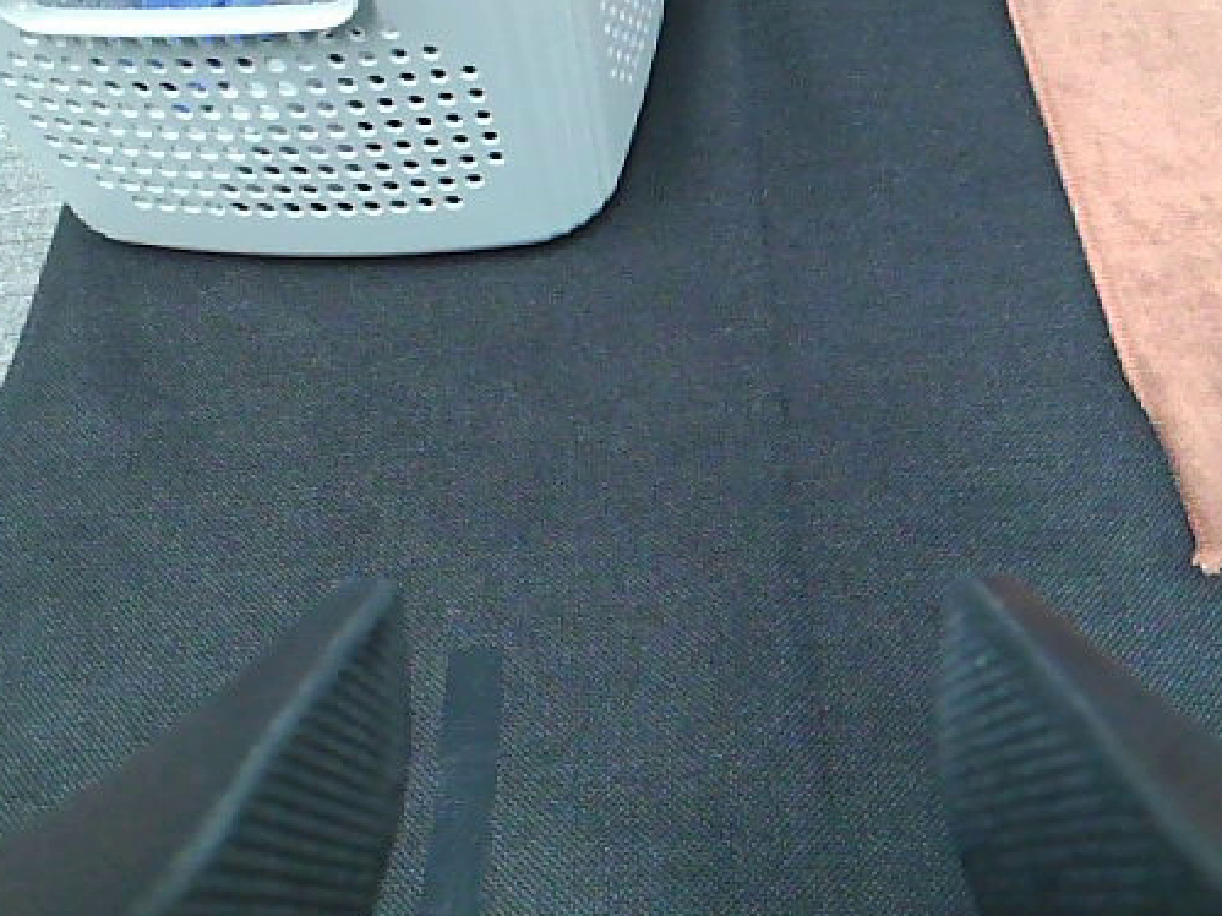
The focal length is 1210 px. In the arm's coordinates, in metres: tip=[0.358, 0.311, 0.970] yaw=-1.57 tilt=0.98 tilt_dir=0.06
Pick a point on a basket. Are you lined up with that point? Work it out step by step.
Basket: at (351, 60)
Spot straight below the gripper: below the image
Offset right in the image ≈ -0.108 m
Offset up in the image ≈ 0.248 m
Image right, in the arm's axes = (cos(yaw), sin(yaw)) = (cos(-1.57), sin(-1.57)) = (0.001, -1.000)
Image up, in the arm's axes = (-sin(yaw), cos(yaw)) = (1.000, 0.001)
Move = offset right * image right + offset up * image up = -0.108 * (0.001, -1.000) + 0.248 * (1.000, 0.001) = (0.248, 0.108) m
Goal = tip + move = (0.358, 0.311) + (0.248, 0.108) = (0.606, 0.419) m
Distance to move = sqrt(0.248^2 + 0.108^2) = 0.270 m
Lined up (within 0.02 m)? 0.270 >= 0.02, so no
